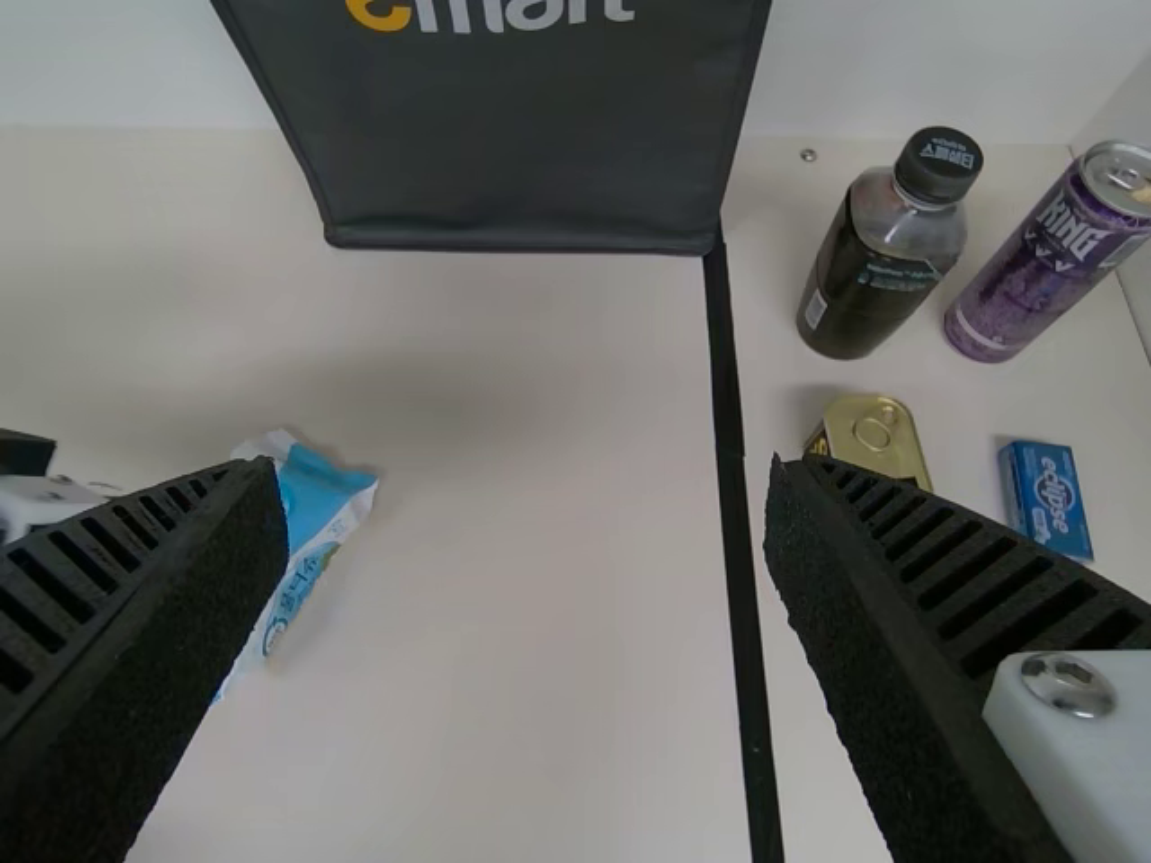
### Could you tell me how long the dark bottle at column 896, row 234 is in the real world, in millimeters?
160

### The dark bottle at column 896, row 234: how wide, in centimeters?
7.0

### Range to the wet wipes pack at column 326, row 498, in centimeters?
41.2

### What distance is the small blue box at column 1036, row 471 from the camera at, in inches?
17.8

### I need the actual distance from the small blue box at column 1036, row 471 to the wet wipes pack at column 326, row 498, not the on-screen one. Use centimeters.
44.5

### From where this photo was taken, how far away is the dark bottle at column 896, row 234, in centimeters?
39.5

